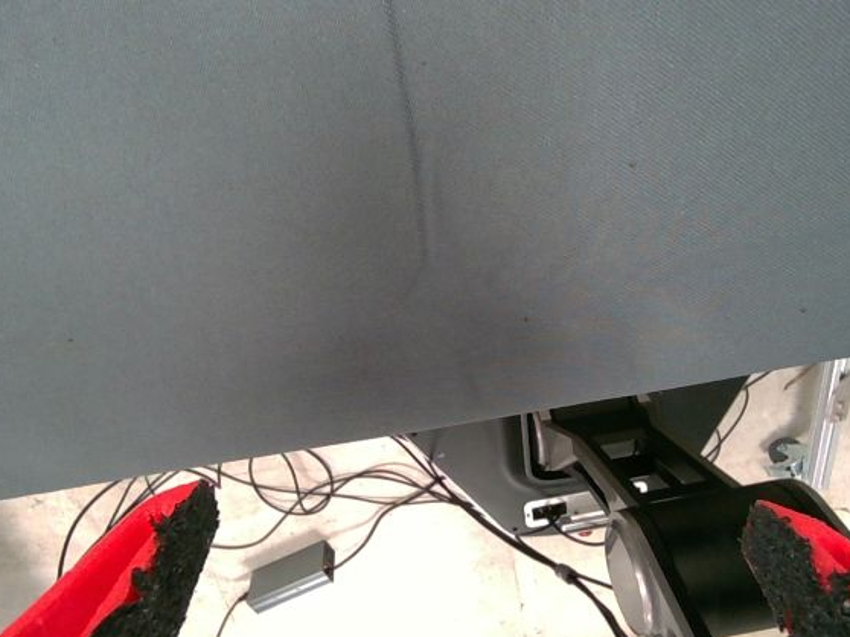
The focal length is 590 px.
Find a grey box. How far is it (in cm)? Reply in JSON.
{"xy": [303, 570], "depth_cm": 138.7}
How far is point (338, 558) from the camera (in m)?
1.446
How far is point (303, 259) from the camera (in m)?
0.199
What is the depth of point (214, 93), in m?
0.172
